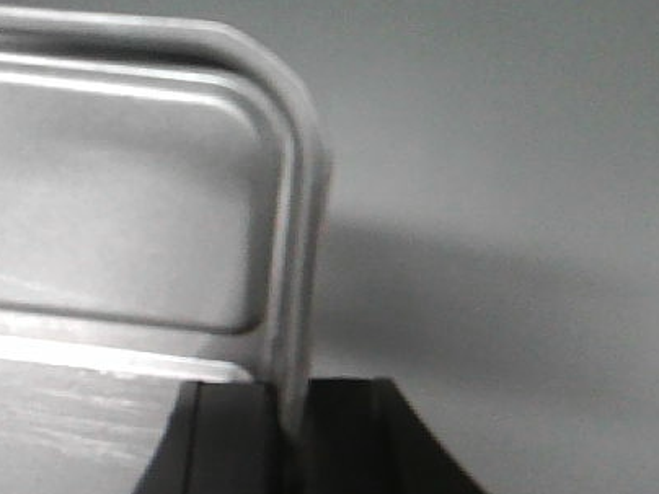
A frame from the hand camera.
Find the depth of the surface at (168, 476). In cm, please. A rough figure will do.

9

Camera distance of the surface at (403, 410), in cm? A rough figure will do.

10

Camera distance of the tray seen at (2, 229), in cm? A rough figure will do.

13

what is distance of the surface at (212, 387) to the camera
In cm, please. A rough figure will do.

11

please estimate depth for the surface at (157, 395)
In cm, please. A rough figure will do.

14

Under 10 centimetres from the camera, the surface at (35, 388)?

No

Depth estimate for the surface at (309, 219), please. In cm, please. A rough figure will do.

12

